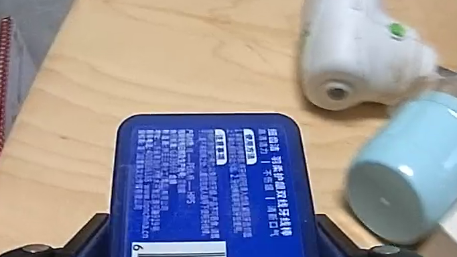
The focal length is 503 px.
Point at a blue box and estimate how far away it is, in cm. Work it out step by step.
Pixel: (209, 229)
Edge pixels: (109, 245), (317, 241)
Size in the image = sqrt((317 - 109)**2 + (245 - 241)**2) = 208 px
Real size ~ 5.2 cm
Depth = focal length * real size / size in the image = 503 * 5.2 / 208 = 12.6 cm
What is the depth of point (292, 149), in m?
0.14
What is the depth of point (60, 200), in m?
0.18
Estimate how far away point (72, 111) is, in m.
0.21
